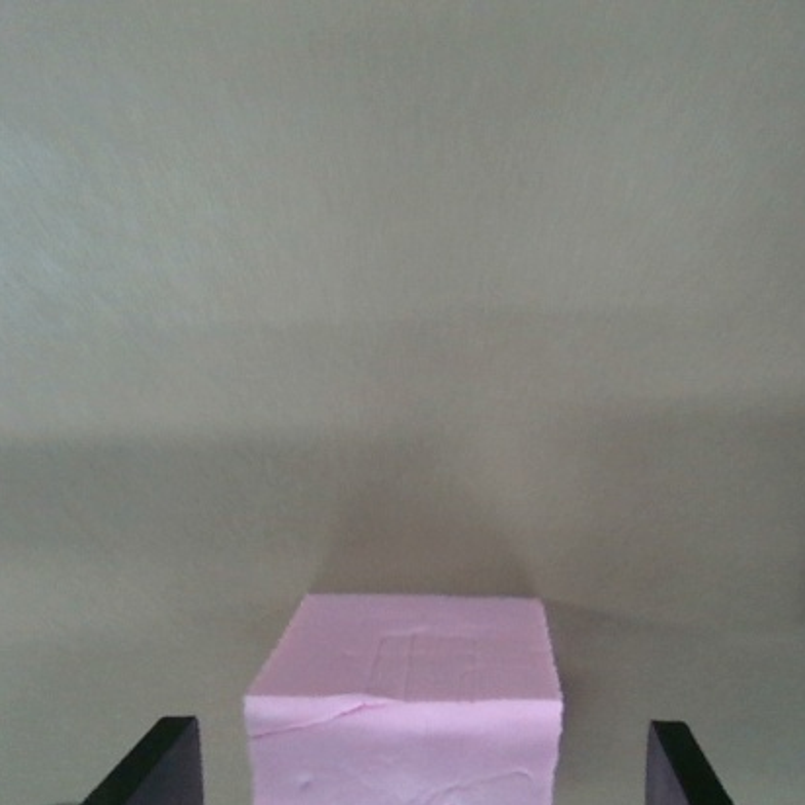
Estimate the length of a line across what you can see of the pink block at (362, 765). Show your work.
Actual size ≈ 5.9 cm
Edge pixels: (251, 765), (555, 765)
Apparent size = 555 − 251 = 304 px
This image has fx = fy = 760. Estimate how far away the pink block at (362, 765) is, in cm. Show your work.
Depth = focal length × actual size / apparent size = 760 × 5.9 / 304 = 14.8 cm
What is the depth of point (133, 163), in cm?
18.3
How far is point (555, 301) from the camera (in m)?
0.189
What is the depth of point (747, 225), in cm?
18.6
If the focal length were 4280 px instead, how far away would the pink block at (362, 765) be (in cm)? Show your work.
Depth = focal length × actual size / apparent size = 4280 × 5.9 / 304 = 83.1 cm
